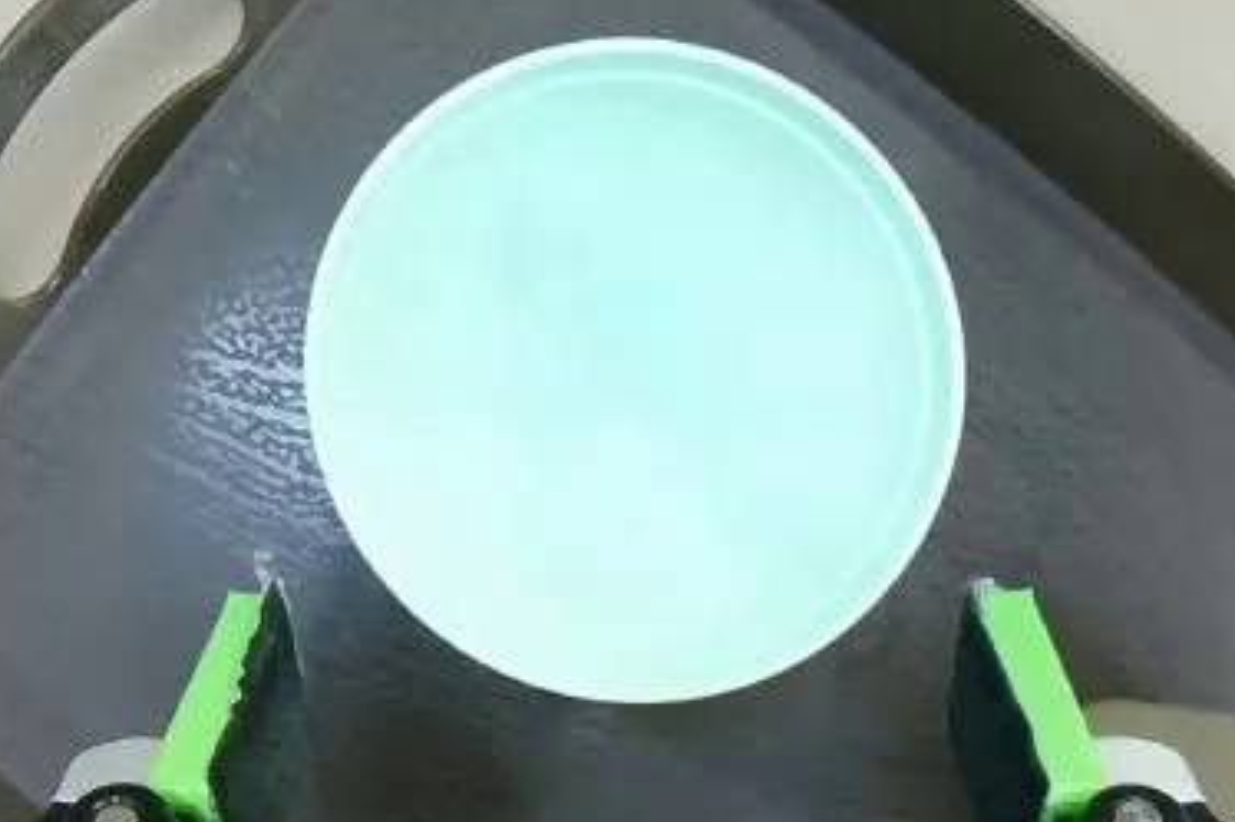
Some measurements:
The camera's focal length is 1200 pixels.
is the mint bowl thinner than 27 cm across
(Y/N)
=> Y.
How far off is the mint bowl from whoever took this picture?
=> 20.5 cm.
